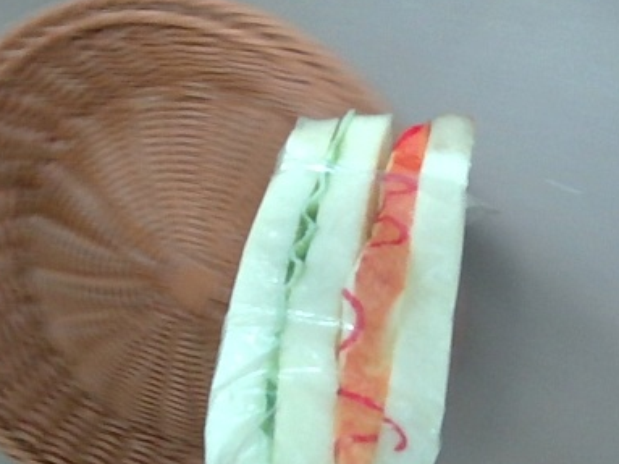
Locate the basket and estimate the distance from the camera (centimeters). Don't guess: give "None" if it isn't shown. (76, 248), 38.0 centimeters
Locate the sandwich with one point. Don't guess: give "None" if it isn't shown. (336, 401)
